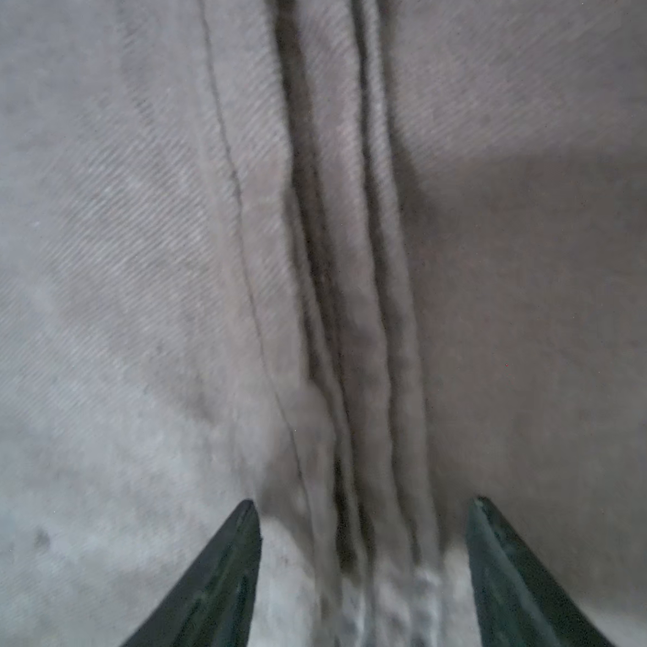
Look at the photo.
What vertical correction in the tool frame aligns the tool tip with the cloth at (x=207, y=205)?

It's 7.0 cm up.

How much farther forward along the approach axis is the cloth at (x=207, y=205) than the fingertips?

2.5 cm or so.

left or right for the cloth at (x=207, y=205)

Looks like left.

